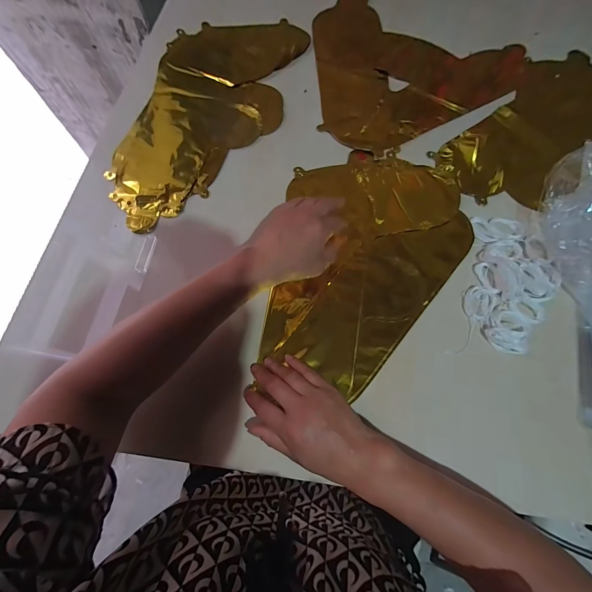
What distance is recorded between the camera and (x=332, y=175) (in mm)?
463

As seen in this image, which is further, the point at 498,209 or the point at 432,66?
the point at 432,66

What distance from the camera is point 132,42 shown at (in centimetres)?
81.2

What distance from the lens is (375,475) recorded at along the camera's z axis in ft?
0.899

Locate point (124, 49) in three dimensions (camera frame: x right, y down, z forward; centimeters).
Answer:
(-48.3, -69.5, 82.8)

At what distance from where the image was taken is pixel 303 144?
485mm

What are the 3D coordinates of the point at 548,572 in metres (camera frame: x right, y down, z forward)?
(0.210, 0.230, 0.245)

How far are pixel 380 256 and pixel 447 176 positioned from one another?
0.588ft

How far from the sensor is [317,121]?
50.5 centimetres

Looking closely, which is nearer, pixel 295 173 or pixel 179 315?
pixel 179 315

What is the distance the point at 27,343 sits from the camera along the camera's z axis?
0.394 meters

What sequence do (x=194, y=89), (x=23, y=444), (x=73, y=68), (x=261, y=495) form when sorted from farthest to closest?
(x=73, y=68) > (x=194, y=89) > (x=261, y=495) > (x=23, y=444)

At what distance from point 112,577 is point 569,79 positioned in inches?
36.88

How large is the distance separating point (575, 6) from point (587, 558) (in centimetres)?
118.6

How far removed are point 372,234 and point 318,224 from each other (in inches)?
4.59

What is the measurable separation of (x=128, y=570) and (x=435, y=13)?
1154mm

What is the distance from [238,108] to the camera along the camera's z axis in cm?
50.4

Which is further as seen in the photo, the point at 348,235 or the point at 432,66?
the point at 432,66

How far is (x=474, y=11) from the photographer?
734 millimetres

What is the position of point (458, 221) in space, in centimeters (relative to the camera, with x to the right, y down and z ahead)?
(23.8, -11.0, 43.3)

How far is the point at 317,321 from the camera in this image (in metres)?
0.380

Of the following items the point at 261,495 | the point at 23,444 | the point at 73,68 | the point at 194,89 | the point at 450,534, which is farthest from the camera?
the point at 73,68

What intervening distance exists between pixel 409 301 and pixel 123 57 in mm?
1055
